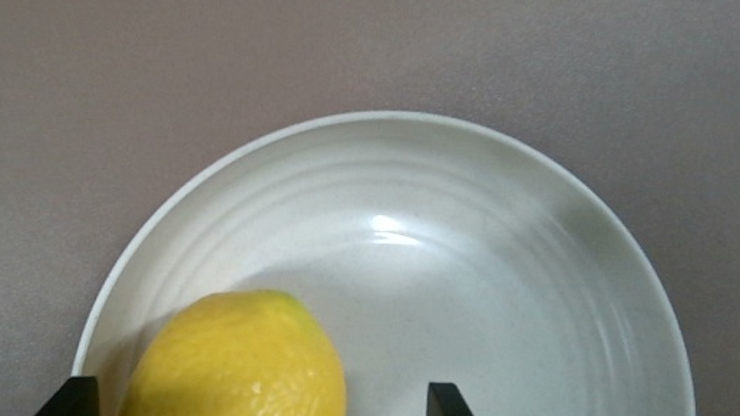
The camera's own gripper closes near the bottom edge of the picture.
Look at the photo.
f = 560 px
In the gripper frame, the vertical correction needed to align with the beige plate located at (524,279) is 3 centimeters up.
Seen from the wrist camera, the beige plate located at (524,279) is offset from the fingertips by 9 centimeters right.
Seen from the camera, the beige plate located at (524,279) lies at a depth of 19 centimeters.
